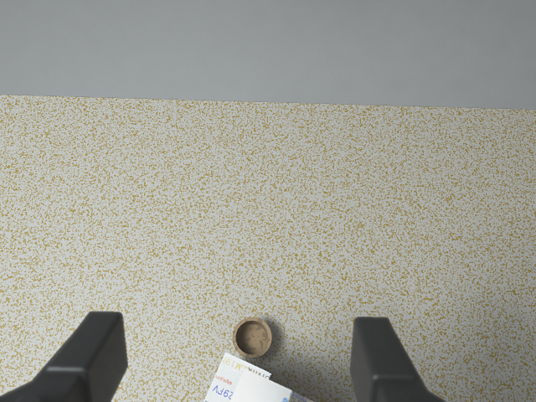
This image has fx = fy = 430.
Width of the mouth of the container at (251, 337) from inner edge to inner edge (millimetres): 27 mm
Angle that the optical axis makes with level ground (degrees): 67 deg
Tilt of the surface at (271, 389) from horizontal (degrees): 20 deg
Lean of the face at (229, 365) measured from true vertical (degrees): 90 deg
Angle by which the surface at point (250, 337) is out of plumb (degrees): 90 deg
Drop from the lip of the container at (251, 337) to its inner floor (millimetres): 20 mm
